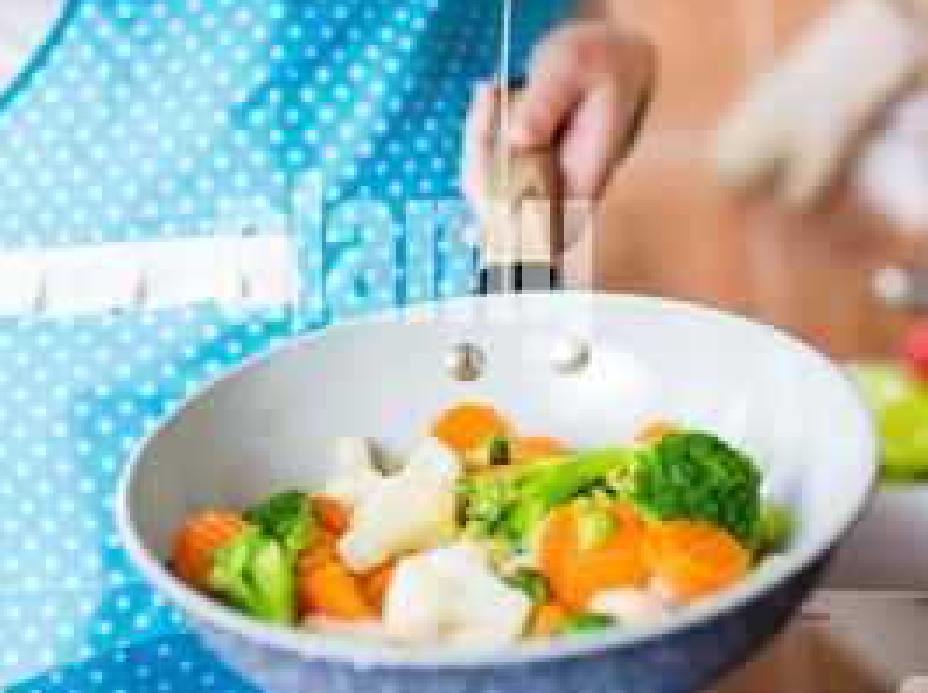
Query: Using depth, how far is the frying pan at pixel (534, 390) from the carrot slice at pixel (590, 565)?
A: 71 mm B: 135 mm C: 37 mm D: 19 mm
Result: B
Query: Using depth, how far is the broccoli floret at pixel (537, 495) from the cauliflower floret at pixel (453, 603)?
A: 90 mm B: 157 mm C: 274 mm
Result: A
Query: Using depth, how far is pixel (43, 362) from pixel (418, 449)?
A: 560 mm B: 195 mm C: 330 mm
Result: B
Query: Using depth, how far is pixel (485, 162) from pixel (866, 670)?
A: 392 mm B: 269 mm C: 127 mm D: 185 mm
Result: B
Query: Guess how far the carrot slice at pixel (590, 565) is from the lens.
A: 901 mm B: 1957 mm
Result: A
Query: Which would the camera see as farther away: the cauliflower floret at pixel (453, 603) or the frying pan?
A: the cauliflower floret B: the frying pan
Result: B
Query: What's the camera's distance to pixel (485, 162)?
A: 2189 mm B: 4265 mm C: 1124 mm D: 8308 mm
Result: C
